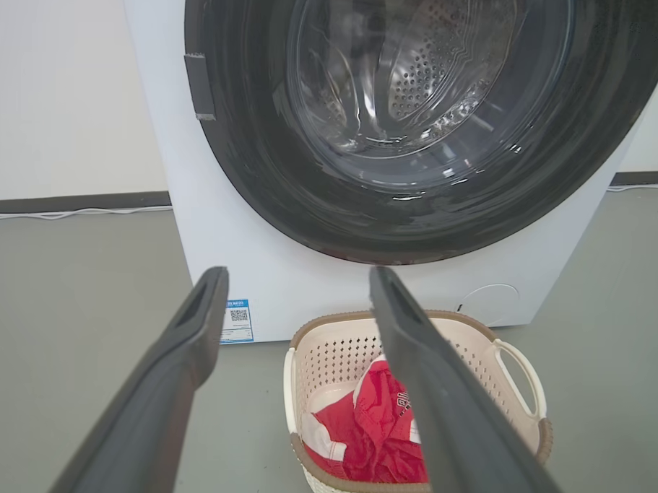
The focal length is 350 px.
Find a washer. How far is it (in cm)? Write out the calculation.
Location: (396, 111)
Edges: (163, 159), (620, 159)
Size in pixels = 620 - 163 = 457 px
Real size ~ 59.1 cm
Depth = focal length * real size / size in pixels = 350 * 59.1 / 457 = 45.3 cm
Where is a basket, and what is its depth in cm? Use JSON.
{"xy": [336, 346], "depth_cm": 53.5}
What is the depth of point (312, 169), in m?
0.441
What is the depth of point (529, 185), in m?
0.453
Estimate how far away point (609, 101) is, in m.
0.388
